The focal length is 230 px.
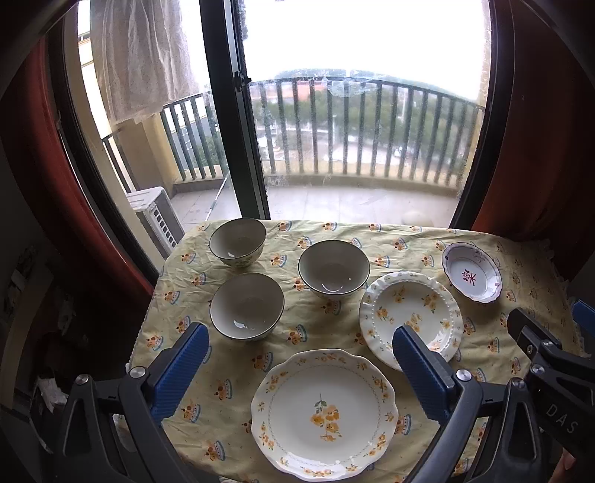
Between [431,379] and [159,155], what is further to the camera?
[159,155]

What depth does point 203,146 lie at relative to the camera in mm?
2059

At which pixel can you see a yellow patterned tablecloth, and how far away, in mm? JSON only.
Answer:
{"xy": [309, 327], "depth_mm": 402}

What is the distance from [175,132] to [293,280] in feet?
7.906

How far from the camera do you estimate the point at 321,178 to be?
2.334 feet

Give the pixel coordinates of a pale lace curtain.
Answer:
(141,56)

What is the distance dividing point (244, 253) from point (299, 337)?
0.757 ft

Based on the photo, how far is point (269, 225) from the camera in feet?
1.969

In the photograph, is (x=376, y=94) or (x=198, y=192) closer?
(x=376, y=94)

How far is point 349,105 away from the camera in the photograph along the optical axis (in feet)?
1.688

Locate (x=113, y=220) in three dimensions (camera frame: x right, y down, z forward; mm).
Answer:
(-985, -211, 901)

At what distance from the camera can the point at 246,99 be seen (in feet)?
1.700

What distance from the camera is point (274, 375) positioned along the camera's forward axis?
0.319m

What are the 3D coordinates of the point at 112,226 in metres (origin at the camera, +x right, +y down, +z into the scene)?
(-1.008, -0.181, 0.920)

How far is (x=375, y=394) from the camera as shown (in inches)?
11.69

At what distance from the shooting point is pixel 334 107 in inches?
20.67

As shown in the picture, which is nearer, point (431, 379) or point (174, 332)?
point (431, 379)

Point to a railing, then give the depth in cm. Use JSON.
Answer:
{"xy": [364, 130], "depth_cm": 56.4}

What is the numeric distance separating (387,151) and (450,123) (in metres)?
0.231

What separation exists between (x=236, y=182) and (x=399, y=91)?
57.0 centimetres

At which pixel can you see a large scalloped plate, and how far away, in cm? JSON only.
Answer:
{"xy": [324, 412], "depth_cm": 29.8}
